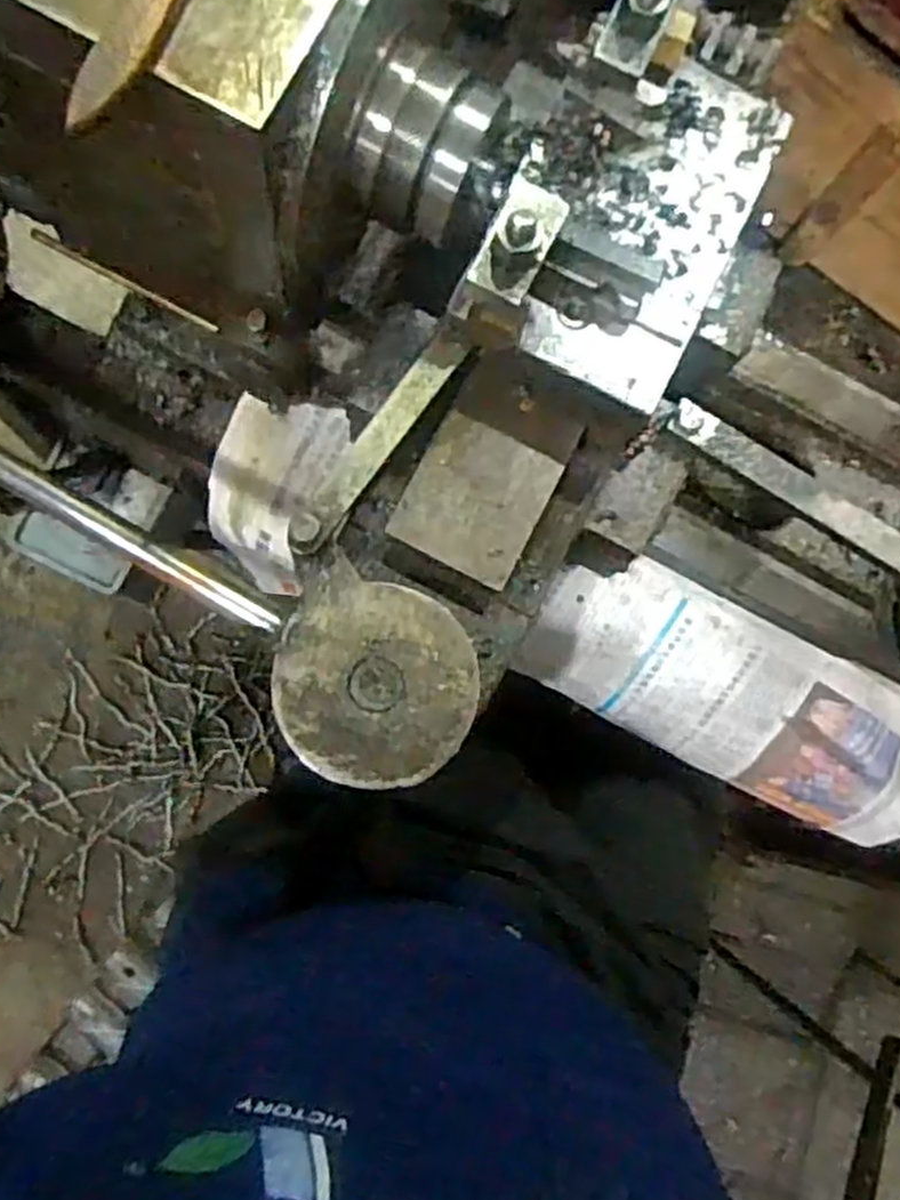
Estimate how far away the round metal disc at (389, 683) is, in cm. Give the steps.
Edge pixels: (376, 580), (376, 790)
Physical span ≈ 10.4 cm
Span in pixels = 790 - 580 = 210 px
Focal length ≈ 890 px
Depth = focal length * physical span / span in pixels = 890 * 10.4 / 210 = 44.1 cm
